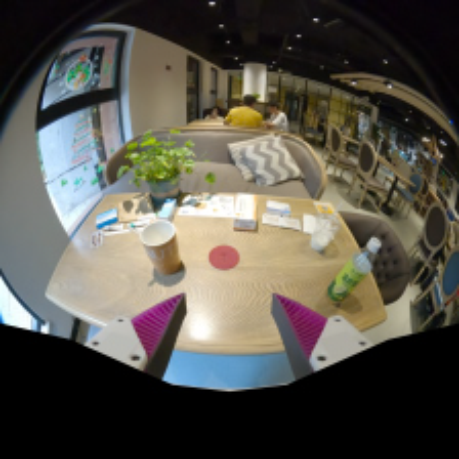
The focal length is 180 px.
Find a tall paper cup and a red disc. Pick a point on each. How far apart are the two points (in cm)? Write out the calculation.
Tall paper cup: pixel (162, 232), depth ≈ 44.7 cm
Red disc: pixel (222, 257), depth ≈ 51.8 cm
Offset in the image plane ≈ 17.0 cm
Depth offset = 51.8 − 44.7 = 7.1 cm
Total distance = √(offset in the image plane² + depth offset²) = √(17.0² + 7.1²) = 18.4 cm
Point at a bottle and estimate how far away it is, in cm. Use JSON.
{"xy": [361, 263], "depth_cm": 30.1}
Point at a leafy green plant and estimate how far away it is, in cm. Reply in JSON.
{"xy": [154, 160], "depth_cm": 57.1}
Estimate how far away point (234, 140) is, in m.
1.452
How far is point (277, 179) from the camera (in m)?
1.302
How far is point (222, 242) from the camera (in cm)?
56.2
